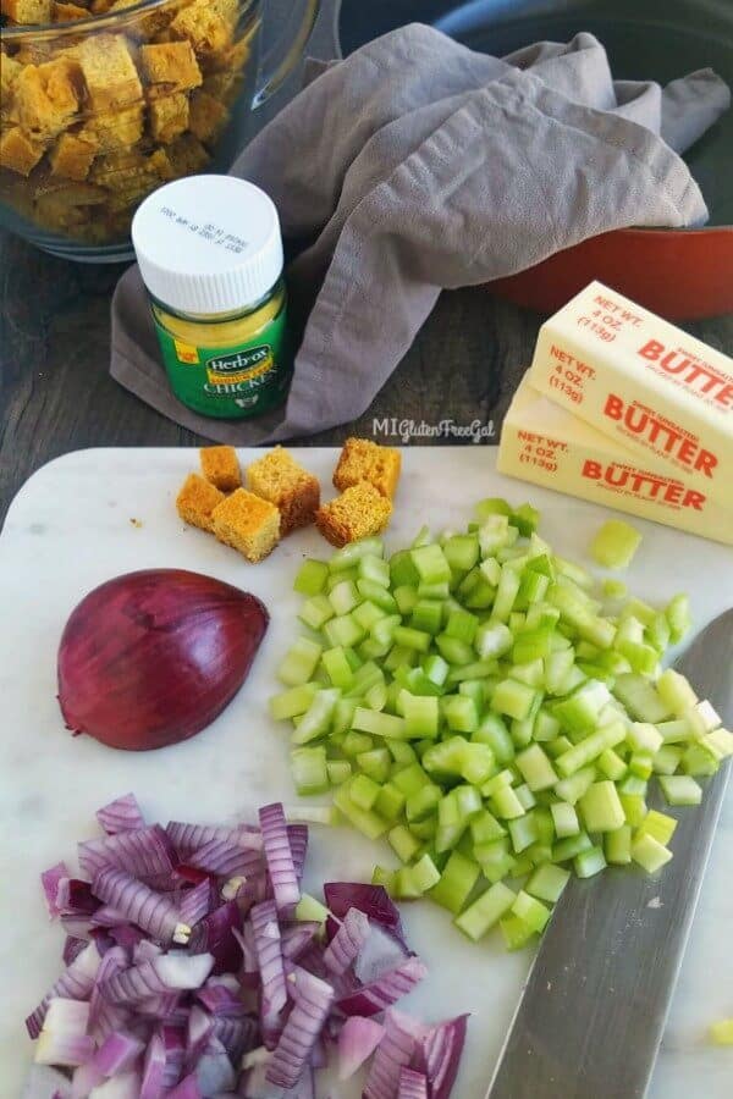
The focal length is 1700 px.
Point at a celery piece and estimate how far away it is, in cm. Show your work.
Position in the image: (456, 882)
Endpoints: (445, 907), (466, 857)
Apparent size = sqrt((466 - 445)**2 + (907 - 857)**2) = 54 px
Real size ~ 1.8 cm
Depth = focal length * real size / apparent size = 1700 * 1.8 / 54 = 56.7 cm
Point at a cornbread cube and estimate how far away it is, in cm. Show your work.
Position in the image: (285, 487)
Endpoints: (262, 457), (310, 522)
Apparent size = sqrt((310 - 262)**2 + (522 - 457)**2) = 81 px
Real size ~ 2.9 cm
Depth = focal length * real size / apparent size = 1700 * 2.9 / 81 = 60.9 cm
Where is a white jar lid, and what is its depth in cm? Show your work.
Position in the image: (208, 244)
Endpoints: (132, 237), (281, 252)
Apparent size = sqrt((281 - 132)**2 + (252 - 237)**2) = 150 px
Real size ~ 5.3 cm
Depth = focal length * real size / apparent size = 1700 * 5.3 / 150 = 60.1 cm
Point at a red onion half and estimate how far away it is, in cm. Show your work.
Position in the image: (156, 657)
Endpoints: (61, 708), (259, 601)
Apparent size = sqrt((259 - 61)**2 + (708 - 601)**2) = 225 px
Real size ~ 7.6 cm
Depth = focal length * real size / apparent size = 1700 * 7.6 / 225 = 57.4 cm
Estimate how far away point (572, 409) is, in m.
0.60
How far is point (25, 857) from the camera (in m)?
0.56
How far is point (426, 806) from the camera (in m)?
0.56
